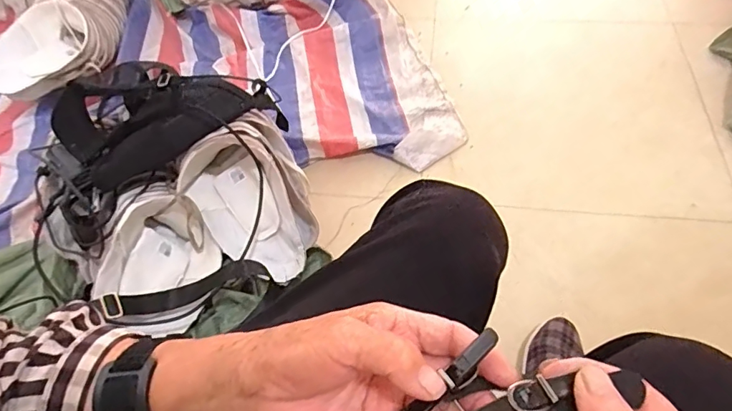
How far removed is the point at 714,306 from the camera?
0.782 metres

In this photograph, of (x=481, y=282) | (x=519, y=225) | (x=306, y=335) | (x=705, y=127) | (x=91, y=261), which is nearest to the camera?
(x=306, y=335)

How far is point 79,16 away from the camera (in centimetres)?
120.8

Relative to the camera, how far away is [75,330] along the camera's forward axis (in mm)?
295

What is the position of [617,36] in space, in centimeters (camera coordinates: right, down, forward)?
(65.1, -43.7, 123.4)

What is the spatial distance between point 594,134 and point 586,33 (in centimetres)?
41.6

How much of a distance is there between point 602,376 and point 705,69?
3.910ft

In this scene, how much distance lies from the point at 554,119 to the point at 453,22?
1.410 feet

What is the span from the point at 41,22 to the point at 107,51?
17.7 centimetres

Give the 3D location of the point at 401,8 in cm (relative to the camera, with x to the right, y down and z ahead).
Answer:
(9.9, -55.1, 133.4)

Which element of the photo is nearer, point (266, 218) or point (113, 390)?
point (113, 390)

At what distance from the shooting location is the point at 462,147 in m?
1.009

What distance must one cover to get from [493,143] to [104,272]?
0.769 meters

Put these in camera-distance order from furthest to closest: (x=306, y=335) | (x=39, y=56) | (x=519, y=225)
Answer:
(x=39, y=56) > (x=519, y=225) > (x=306, y=335)

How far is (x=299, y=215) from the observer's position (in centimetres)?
80.7

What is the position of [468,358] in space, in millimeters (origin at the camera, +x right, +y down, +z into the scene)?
(53, 79, 245)

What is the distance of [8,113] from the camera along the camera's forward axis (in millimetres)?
1181

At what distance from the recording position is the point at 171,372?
26.3 cm

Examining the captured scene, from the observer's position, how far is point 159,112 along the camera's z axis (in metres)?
0.734

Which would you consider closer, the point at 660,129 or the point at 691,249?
the point at 691,249

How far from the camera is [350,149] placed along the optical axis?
1.004 metres

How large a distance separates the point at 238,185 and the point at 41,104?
668 millimetres

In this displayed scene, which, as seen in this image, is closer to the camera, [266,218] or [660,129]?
[266,218]
